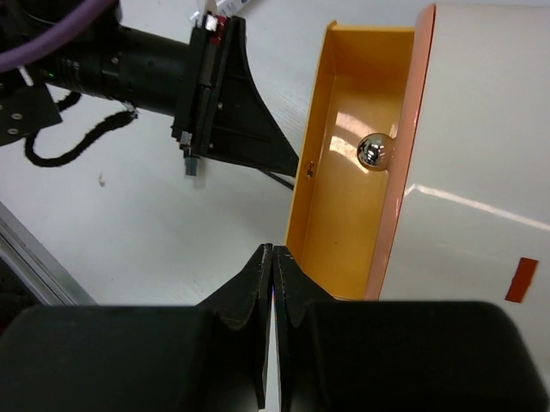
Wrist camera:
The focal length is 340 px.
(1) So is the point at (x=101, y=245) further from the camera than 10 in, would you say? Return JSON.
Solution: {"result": true}
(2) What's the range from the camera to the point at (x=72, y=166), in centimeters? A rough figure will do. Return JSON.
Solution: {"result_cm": 53}
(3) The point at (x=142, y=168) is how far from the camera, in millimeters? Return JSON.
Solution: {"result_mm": 495}
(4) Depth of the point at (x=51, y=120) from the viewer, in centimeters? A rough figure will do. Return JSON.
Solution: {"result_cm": 24}
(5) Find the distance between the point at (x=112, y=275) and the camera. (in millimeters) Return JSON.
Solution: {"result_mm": 484}
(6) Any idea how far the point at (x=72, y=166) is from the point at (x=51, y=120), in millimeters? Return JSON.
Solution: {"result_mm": 335}
